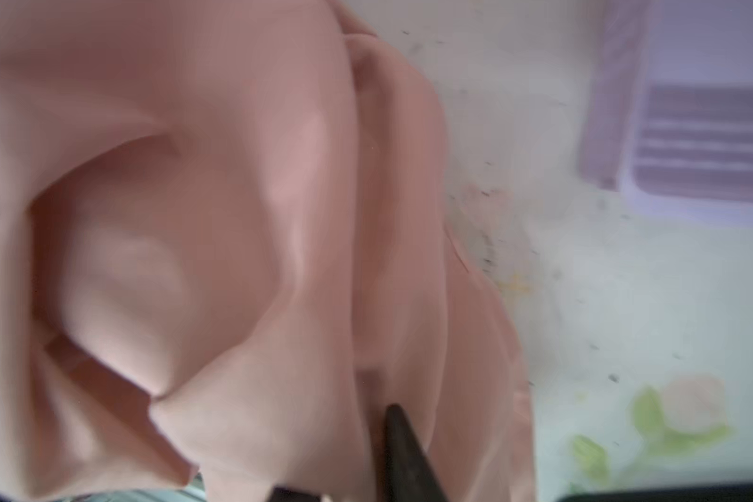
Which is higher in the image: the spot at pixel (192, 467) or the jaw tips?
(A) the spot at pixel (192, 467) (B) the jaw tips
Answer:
B
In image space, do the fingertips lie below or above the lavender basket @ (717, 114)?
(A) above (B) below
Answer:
B
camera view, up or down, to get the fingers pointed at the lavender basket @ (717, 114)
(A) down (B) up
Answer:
B
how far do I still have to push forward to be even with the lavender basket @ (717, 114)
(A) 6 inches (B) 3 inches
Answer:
A
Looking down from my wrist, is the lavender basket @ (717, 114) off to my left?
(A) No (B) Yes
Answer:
A
